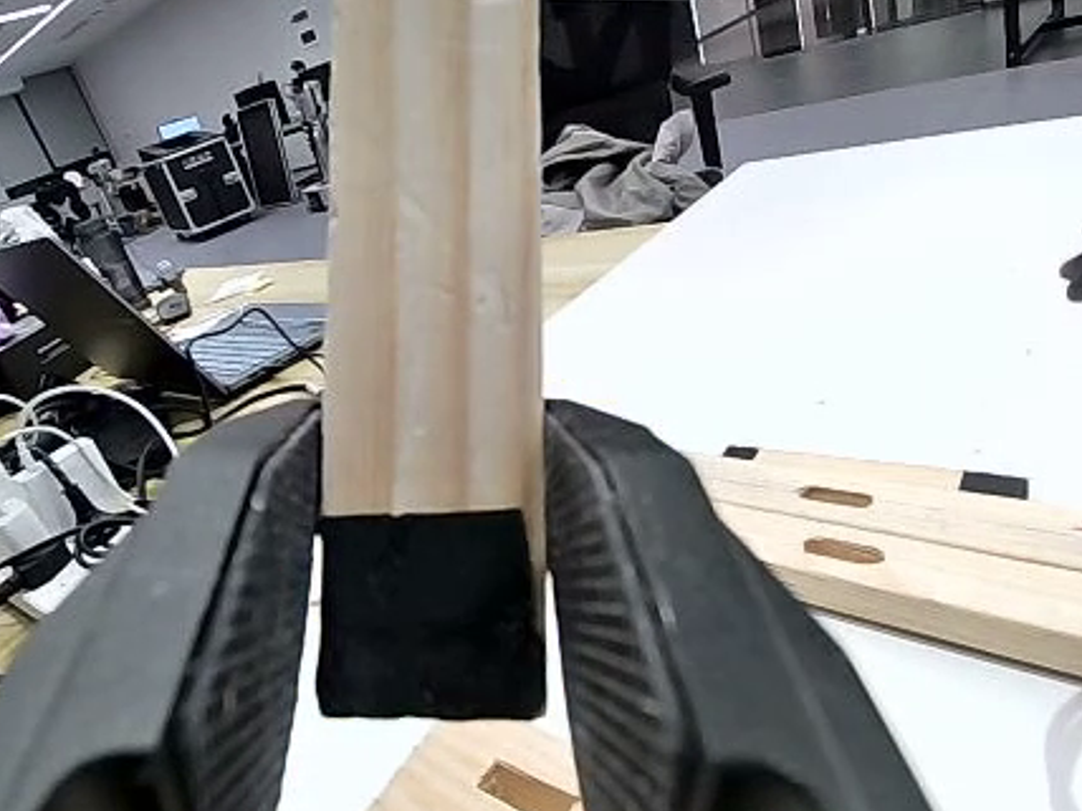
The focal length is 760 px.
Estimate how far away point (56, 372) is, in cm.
113.6
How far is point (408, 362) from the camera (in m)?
0.097
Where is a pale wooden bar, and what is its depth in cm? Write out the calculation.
Location: (433, 152)
Edge pixels: (332, 246), (539, 246)
Size in the image = 539 − 332 = 207 px
True size ≈ 2.7 cm
Depth = focal length × true size / size in the image = 760 × 2.7 / 207 = 9.9 cm
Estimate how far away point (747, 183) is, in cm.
92.6
